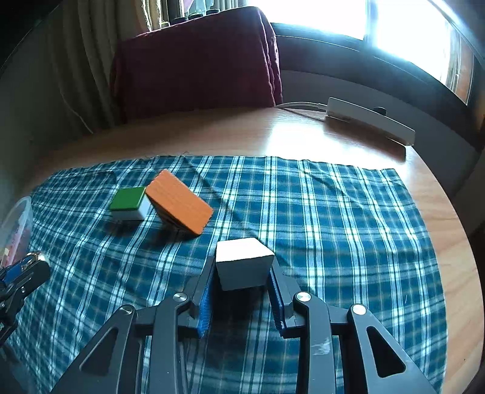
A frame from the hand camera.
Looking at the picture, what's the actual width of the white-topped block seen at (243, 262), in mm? about 32 mm
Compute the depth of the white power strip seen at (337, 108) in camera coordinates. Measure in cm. about 27 cm
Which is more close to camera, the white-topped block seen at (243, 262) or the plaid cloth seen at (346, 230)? the white-topped block
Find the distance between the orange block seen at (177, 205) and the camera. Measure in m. about 0.15 m
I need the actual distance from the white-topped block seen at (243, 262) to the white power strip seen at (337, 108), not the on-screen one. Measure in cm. about 33 cm
